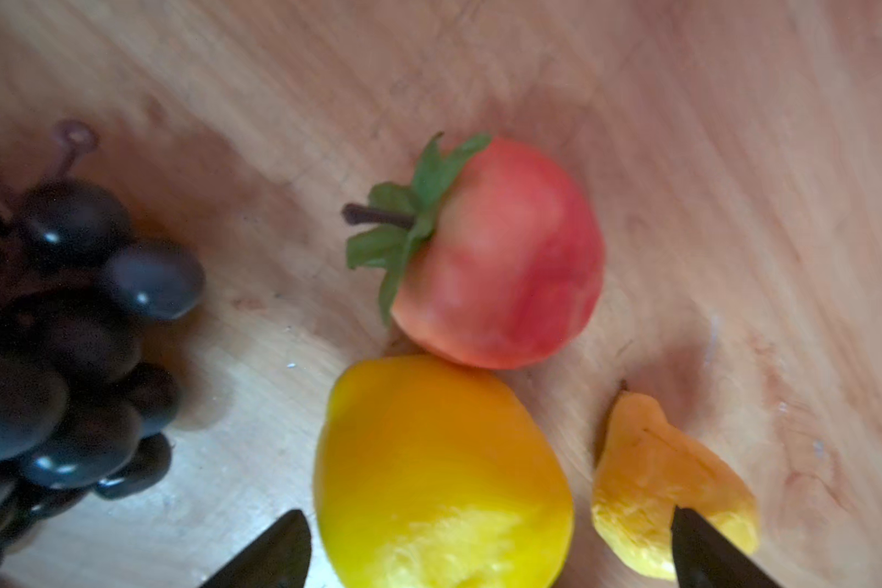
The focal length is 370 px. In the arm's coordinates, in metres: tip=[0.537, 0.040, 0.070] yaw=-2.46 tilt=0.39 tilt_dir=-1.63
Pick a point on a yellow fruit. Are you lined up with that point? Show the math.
Yellow fruit: pixel (444, 495)
Where the gripper would land: (485, 530)
Error right in the image: about -0.011 m
Error up in the image: about 0.014 m
Image right, in the arm's axes = (cos(yaw), sin(yaw)) = (cos(-2.46), sin(-2.46)) = (-0.777, -0.630)
Image up, in the arm's axes = (-sin(yaw), cos(yaw)) = (0.630, -0.777)
Move = error right * image right + error up * image up = -0.011 * (-0.777, -0.630) + 0.014 * (0.630, -0.777) = (0.017, -0.004) m
Goal = tip + move = (0.537, 0.040) + (0.017, -0.004) = (0.554, 0.036) m
Length of the move = sqrt(0.017^2 + (-0.004)^2) = 0.017 m
Lined up (within 0.02 m)? 0.017 < 0.02, so yes
